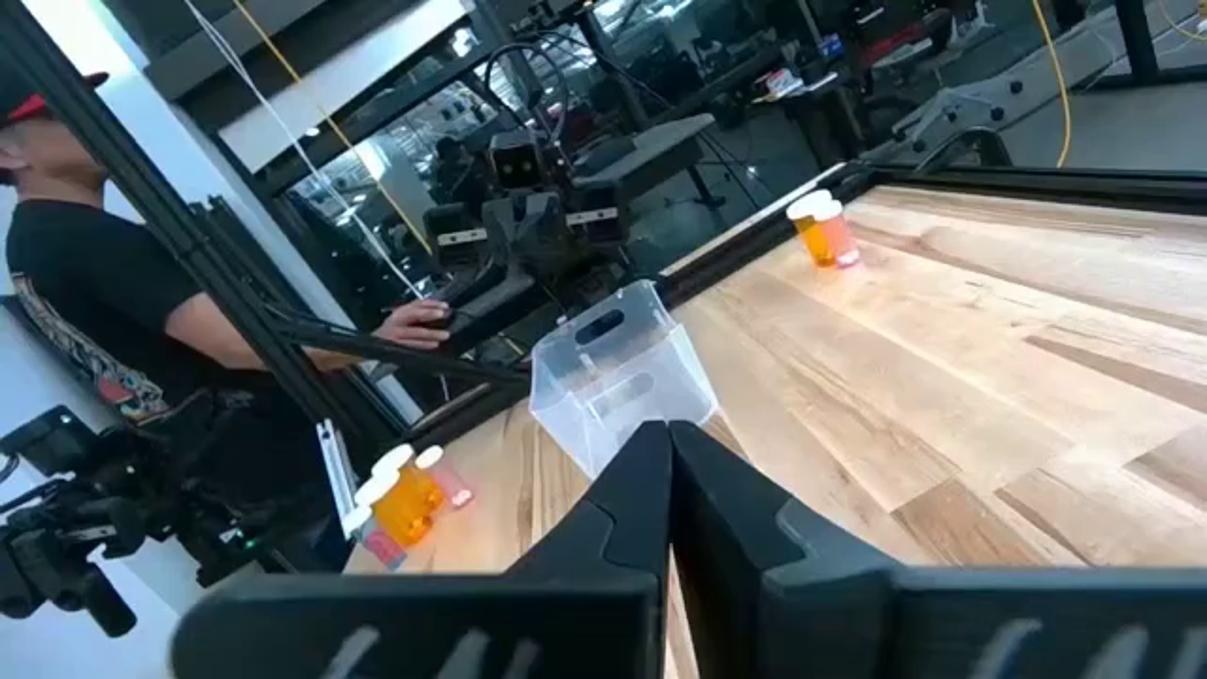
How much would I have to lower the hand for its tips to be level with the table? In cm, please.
The fingertips are 19.3 cm off the table.
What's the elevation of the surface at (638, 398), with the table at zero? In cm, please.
Measured up from the table, the surface at (638, 398) is at 4.6 cm.
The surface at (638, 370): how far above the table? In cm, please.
Relative to the table, the height of the surface at (638, 370) is 6.7 cm.
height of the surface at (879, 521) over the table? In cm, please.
The surface at (879, 521) is 0.0 cm above the table.
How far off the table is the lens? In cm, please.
The lens's height over the table is 24.8 cm.
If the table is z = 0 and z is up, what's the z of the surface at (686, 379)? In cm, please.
Measured up from the table, the surface at (686, 379) is at 4.0 cm.
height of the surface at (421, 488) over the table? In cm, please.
The surface at (421, 488) is 2.7 cm above the table.
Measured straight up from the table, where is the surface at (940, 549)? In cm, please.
The surface at (940, 549) is 0.0 cm above the table.
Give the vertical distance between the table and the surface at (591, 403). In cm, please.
Relative to the table, the height of the surface at (591, 403) is 6.2 cm.
